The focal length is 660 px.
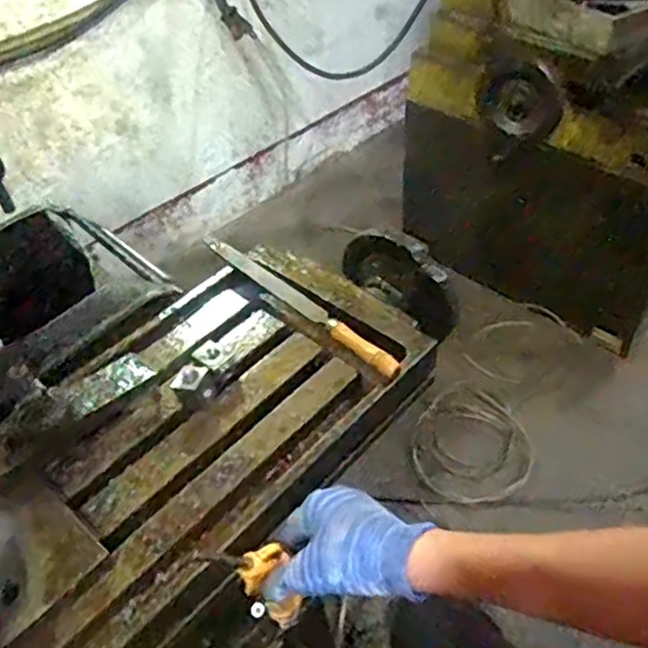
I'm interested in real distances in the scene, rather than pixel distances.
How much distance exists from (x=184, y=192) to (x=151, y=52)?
43.9 centimetres

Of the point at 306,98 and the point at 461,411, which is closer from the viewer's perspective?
the point at 461,411

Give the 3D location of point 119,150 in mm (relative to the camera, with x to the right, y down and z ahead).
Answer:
(-565, -477, 1795)

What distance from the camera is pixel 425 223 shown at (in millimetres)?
2084

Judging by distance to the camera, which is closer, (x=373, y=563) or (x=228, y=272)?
(x=373, y=563)

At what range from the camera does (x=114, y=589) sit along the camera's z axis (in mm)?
483

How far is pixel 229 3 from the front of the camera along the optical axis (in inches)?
67.79

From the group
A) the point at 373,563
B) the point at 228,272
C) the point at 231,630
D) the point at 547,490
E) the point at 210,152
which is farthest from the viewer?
the point at 210,152

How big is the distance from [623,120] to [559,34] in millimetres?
329

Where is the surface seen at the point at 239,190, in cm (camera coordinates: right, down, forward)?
(-28.4, -44.7, 219.8)

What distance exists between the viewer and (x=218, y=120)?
6.580 ft

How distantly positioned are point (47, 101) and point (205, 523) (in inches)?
54.25

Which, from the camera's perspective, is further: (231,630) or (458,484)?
(458,484)

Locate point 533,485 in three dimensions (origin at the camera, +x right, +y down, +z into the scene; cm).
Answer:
(46.5, 35.9, 149.9)

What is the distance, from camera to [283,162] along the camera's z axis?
2.26 meters

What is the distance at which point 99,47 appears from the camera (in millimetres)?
1594

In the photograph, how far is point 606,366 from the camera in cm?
174.8

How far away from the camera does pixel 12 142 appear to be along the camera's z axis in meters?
1.60

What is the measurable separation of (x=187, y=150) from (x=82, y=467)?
1.56 meters

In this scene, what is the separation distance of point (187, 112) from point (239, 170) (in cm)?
30.2

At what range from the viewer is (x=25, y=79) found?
4.916 feet

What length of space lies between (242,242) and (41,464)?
1.65 m

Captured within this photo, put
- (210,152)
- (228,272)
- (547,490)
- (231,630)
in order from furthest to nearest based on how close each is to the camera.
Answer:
1. (210,152)
2. (547,490)
3. (228,272)
4. (231,630)
